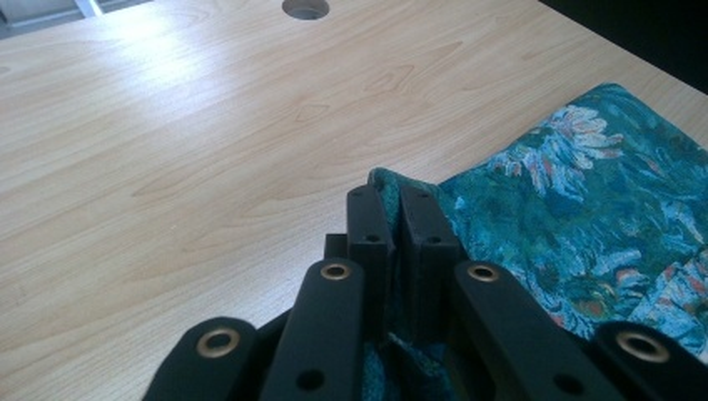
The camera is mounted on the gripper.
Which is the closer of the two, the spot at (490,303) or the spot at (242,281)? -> spot at (490,303)
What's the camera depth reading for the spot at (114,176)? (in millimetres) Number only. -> 240
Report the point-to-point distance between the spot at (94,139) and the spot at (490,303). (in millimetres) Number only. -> 289
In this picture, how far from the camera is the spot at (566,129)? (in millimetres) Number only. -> 266
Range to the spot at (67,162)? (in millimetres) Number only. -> 242
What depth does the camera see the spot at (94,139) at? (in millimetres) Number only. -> 255
